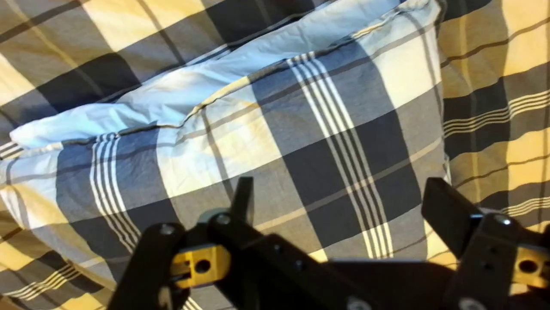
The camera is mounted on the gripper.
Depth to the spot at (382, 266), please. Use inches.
3.7 inches
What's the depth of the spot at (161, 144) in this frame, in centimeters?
42.7 centimeters
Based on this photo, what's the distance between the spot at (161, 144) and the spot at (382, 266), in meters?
0.386 meters
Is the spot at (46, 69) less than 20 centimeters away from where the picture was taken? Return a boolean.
false
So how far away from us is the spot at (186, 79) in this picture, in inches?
19.7 inches
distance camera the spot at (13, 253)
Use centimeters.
67.7 centimeters
